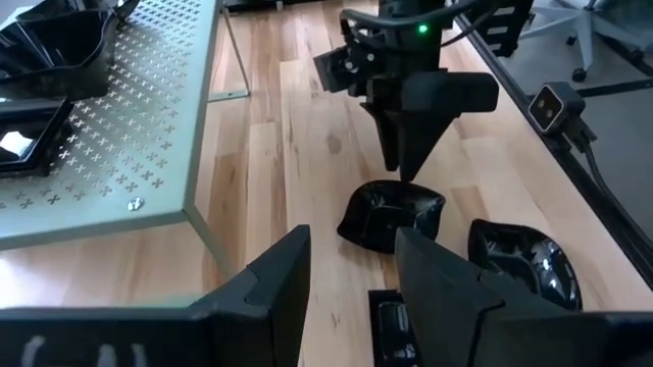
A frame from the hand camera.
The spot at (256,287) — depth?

Estimated at 6.4 centimeters.

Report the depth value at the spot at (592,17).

172.7 centimeters.

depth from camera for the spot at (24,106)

I'd say 22.6 centimeters.

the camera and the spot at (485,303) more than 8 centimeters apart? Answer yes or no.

no

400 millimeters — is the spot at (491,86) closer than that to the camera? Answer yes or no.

yes

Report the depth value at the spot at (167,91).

Approximately 25.6 centimeters.

